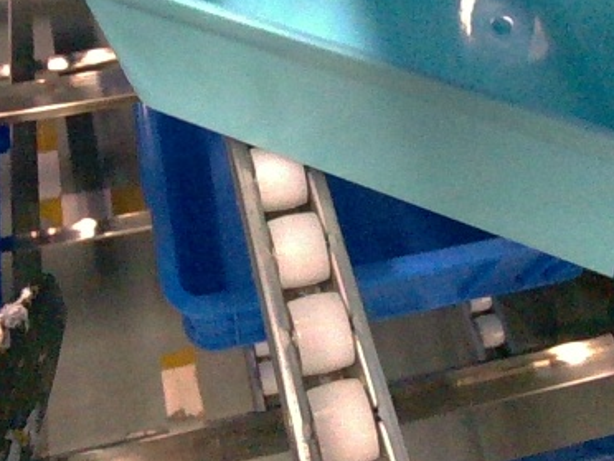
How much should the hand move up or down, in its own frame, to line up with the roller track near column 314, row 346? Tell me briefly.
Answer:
The gripper should go 0.126 meters down.
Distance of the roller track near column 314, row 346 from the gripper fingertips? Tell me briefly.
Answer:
Looks like 0.162 meters.
